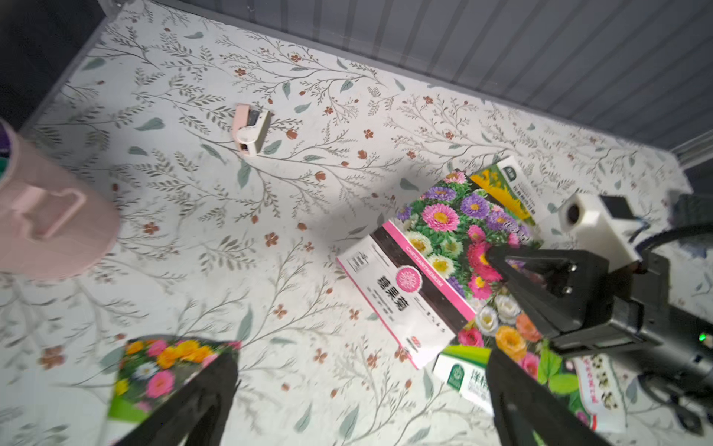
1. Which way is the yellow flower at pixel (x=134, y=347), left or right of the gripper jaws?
Left
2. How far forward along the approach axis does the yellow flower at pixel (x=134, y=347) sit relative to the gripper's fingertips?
9.8 cm
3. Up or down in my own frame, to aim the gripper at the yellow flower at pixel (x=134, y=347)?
Down
